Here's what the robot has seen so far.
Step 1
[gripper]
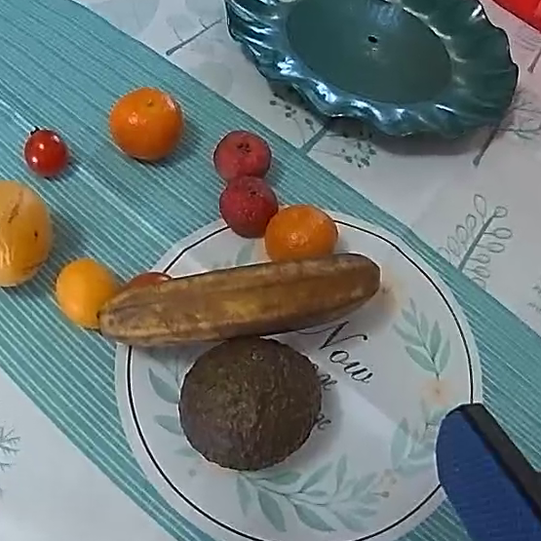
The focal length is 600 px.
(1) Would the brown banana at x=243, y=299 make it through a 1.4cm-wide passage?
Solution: Nope
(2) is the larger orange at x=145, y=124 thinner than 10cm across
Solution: Yep
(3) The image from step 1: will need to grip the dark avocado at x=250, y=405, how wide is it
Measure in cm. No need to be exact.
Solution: 6
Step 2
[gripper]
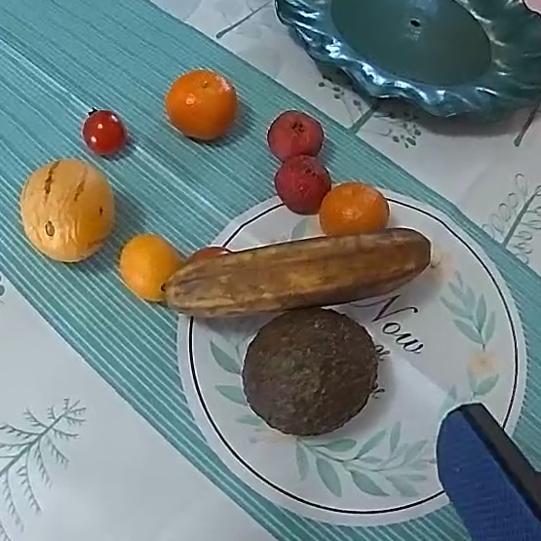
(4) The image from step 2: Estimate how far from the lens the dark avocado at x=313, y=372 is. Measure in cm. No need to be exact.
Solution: 25
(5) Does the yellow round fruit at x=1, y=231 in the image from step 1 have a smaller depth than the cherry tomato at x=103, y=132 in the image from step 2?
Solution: Yep
